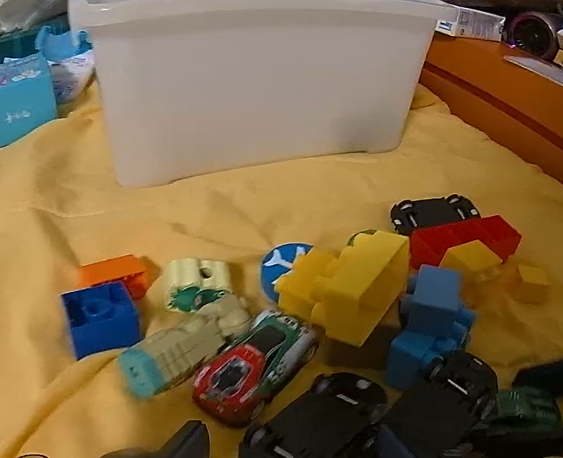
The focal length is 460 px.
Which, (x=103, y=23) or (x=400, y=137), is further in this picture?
(x=400, y=137)

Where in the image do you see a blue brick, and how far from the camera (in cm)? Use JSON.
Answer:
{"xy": [101, 317], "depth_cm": 18.3}

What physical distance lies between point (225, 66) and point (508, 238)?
0.202 m

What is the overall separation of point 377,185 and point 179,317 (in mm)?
184

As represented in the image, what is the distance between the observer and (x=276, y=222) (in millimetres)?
274

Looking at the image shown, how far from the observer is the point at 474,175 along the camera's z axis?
1.138ft

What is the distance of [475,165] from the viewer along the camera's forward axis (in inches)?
14.25

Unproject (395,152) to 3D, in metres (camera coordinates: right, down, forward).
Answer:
(0.095, -0.068, 0.382)

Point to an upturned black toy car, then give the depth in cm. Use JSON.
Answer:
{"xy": [315, 437], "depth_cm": 14.5}

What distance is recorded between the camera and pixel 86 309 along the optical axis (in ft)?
0.615

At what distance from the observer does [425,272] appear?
7.62 inches

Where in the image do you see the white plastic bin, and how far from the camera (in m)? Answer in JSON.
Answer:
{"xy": [249, 68], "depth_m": 0.287}

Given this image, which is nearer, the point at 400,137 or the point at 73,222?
the point at 73,222

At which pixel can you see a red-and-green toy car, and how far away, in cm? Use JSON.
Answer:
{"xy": [256, 363], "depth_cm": 17.1}

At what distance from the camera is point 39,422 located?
0.152 meters

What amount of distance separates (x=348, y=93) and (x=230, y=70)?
0.308ft

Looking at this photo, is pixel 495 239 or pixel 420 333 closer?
pixel 420 333

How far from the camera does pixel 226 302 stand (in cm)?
19.5

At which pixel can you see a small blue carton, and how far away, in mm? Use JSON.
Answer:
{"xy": [13, 98], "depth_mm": 355}

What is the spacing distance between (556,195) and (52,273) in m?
0.368

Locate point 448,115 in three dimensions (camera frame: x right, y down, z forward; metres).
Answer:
(0.171, -0.125, 0.452)

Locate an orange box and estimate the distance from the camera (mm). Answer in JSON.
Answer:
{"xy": [539, 116], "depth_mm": 382}

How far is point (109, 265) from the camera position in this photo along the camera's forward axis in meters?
0.219
